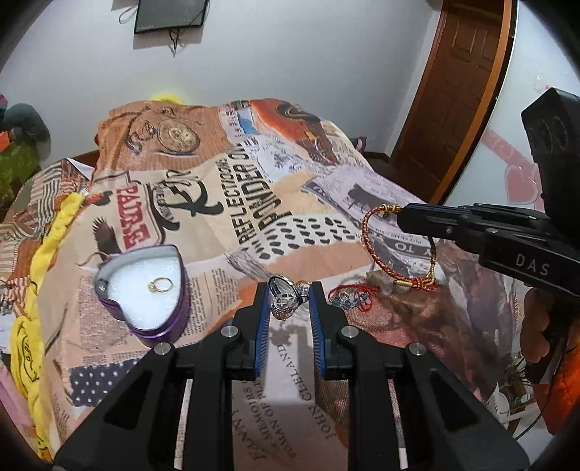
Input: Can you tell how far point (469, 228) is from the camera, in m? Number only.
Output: 0.09
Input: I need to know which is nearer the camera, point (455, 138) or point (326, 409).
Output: point (326, 409)
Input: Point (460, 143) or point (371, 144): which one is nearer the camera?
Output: point (460, 143)
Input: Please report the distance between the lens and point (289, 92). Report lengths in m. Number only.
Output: 1.35
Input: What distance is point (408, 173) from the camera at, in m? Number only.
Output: 1.92
